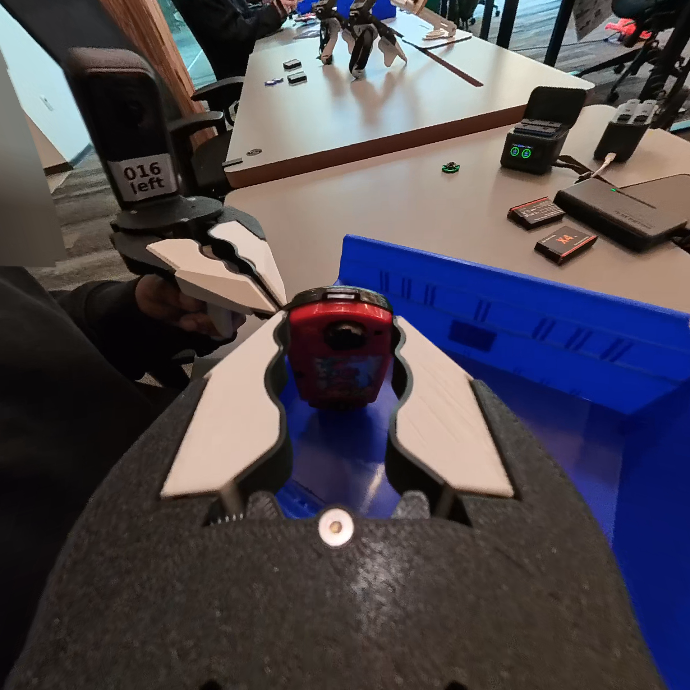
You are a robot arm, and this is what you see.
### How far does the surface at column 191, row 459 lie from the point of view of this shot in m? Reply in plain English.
Looking through the camera, the surface at column 191, row 459 is about 0.068 m away.

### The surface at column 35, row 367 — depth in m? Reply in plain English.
The estimated depth of the surface at column 35, row 367 from the camera is 0.203 m.

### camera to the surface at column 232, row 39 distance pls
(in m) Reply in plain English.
The surface at column 232, row 39 appears at a camera distance of 1.536 m.

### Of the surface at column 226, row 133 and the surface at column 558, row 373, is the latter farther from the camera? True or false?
false

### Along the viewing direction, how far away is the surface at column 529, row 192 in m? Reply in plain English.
The camera's distance to the surface at column 529, row 192 comes out to 0.436 m.

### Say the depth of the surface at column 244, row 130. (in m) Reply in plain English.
The distance between the lens and the surface at column 244, row 130 is 0.719 m.

